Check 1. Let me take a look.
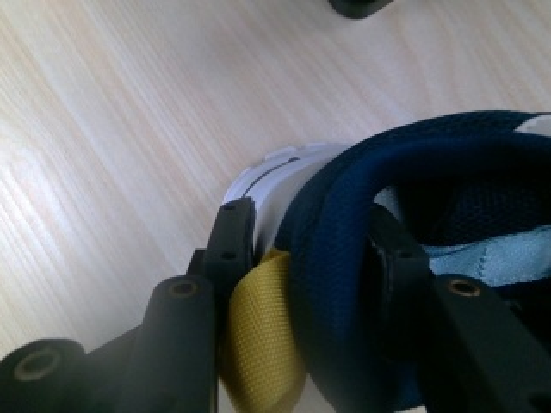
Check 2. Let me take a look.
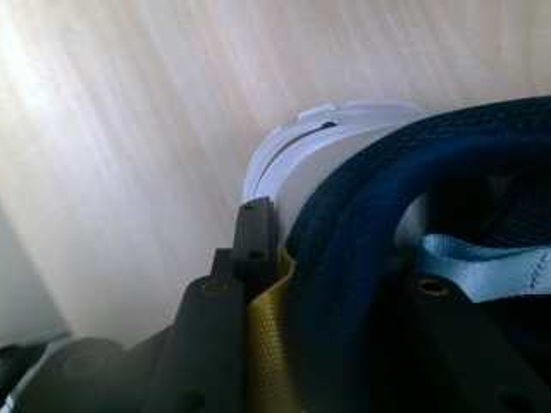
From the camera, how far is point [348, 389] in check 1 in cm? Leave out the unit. 7.3
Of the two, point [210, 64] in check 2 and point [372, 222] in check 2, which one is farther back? point [210, 64] in check 2
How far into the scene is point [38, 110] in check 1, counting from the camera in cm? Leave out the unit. 17.2
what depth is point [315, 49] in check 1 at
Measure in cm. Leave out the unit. 16.5
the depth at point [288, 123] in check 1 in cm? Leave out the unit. 16.7
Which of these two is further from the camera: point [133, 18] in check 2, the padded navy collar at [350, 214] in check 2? point [133, 18] in check 2
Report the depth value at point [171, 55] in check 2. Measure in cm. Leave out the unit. 16.9
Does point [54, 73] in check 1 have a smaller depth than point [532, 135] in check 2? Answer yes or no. No.
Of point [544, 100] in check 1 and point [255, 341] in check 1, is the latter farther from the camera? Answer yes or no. No.
